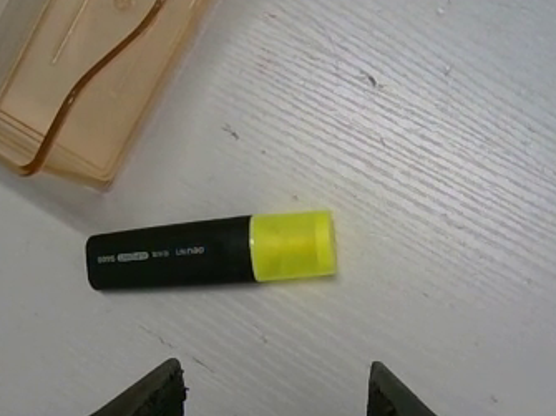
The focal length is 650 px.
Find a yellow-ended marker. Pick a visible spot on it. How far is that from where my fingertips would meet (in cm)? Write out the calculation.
Where the fingertips would meet: pixel (273, 375), depth ≈ 14.9 cm
Yellow-ended marker: pixel (276, 247), depth ≈ 25.7 cm
Forward = object depth − fingertip depth = 25.7 − 14.9 = 10.8 cm
Right of the fingertips ≈ -0.3 cm
Down from the fingertips ≈ -3.8 cm
Straight-line distance = √(forward² + right² + down²) = √(10.8² + (-0.3)² + (-3.8)²) = 11.5 cm
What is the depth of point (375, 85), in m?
0.266
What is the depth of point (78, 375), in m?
0.288
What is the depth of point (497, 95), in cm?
25.9
